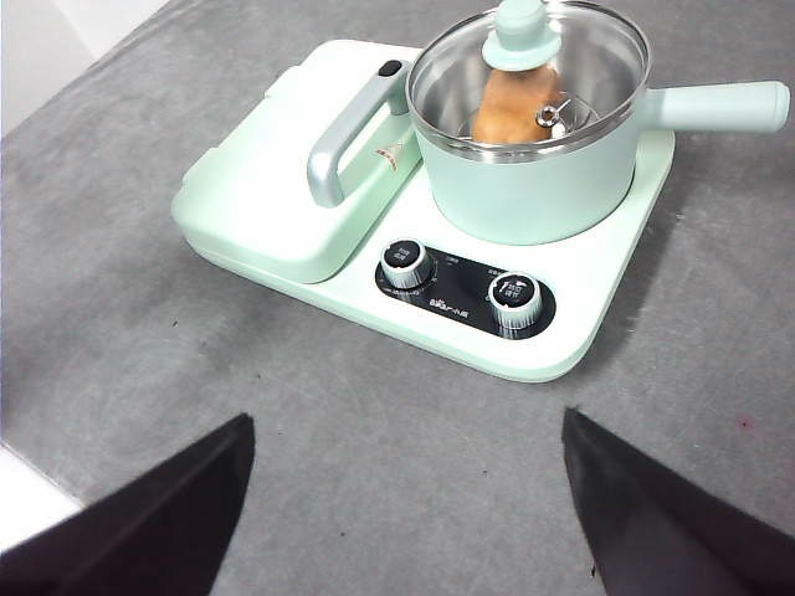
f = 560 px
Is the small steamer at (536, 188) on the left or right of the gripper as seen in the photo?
right
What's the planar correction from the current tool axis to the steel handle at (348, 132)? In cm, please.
left 4.3 cm, up 3.6 cm
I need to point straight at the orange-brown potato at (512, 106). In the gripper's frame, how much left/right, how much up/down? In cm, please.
right 6.8 cm, up 5.5 cm
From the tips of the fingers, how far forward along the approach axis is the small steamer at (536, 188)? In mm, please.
252 mm
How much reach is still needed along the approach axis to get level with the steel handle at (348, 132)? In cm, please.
32.1 cm
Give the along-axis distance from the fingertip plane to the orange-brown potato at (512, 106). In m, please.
0.280 m
